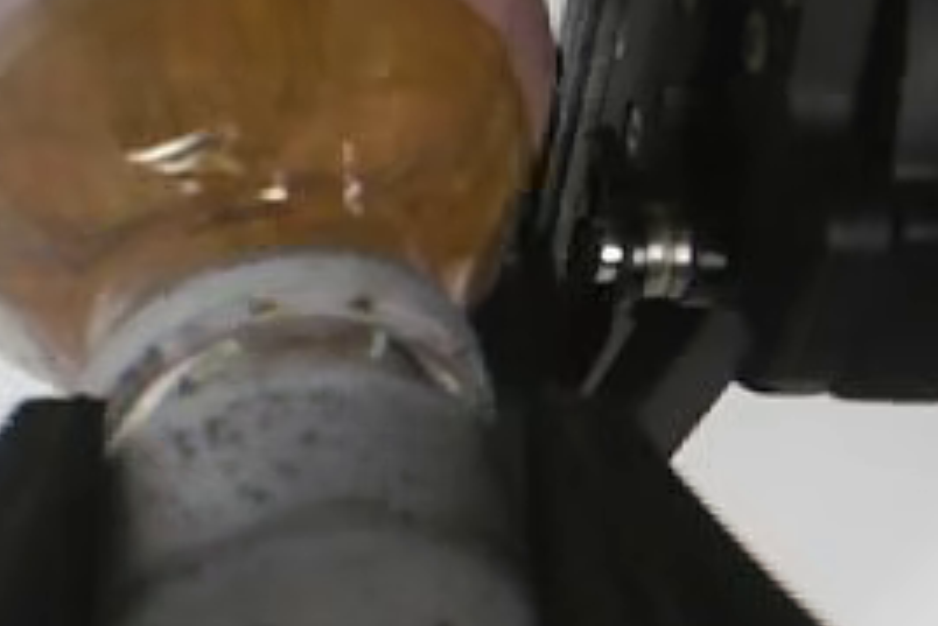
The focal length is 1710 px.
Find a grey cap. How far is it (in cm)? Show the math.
Pixel: (320, 620)
Endpoints: (123, 529), (511, 512)
Size in pixels = √((511 − 123)² + (529 − 512)²) = 388 px
Actual size ≈ 2.4 cm
Depth = focal length × actual size ÷ size in pixels = 1710 × 2.4 ÷ 388 = 10.6 cm
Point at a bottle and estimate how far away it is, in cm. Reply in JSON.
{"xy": [204, 50], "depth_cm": 12.8}
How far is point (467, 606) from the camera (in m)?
0.107
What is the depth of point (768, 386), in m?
0.155
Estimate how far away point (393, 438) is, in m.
0.107
